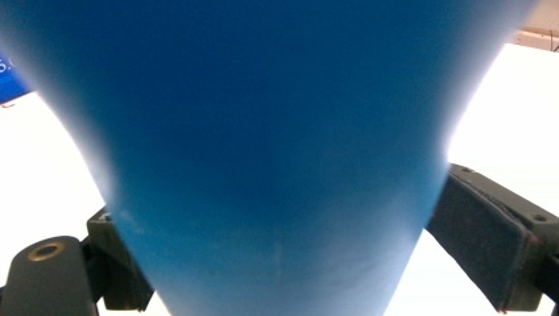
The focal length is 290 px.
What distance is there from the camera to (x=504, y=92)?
257 millimetres

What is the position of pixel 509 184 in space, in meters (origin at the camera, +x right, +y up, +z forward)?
(0.149, -0.018, 0.184)

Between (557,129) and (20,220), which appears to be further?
(557,129)

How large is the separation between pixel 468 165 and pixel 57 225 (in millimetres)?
270

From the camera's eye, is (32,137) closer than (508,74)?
Yes

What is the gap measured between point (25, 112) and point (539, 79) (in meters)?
0.48

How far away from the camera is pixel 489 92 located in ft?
0.85

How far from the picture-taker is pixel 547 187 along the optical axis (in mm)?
181

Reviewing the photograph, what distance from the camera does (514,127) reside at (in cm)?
22.3

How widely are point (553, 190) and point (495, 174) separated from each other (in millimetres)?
31

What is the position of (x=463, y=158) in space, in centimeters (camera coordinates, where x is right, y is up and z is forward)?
(13.1, -0.1, 20.2)

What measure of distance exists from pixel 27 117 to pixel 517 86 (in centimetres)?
44.6

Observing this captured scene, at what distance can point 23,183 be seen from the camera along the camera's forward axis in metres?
0.20

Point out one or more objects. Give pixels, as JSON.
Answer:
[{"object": "bottle", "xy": [277, 132]}]

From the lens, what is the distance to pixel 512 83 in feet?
0.88

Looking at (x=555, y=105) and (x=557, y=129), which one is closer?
(x=557, y=129)

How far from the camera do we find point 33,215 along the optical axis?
0.18 metres

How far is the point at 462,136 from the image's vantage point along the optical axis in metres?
0.22
